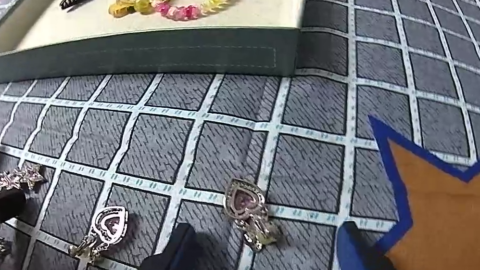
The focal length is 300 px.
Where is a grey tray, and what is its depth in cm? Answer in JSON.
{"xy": [138, 52], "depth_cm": 15.6}
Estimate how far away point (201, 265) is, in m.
0.119
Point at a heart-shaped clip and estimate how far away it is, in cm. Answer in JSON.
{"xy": [249, 211], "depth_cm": 12.9}
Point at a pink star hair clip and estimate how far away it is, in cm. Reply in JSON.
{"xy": [10, 180], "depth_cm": 13.7}
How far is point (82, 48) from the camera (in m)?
0.152
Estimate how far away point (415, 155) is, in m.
0.143
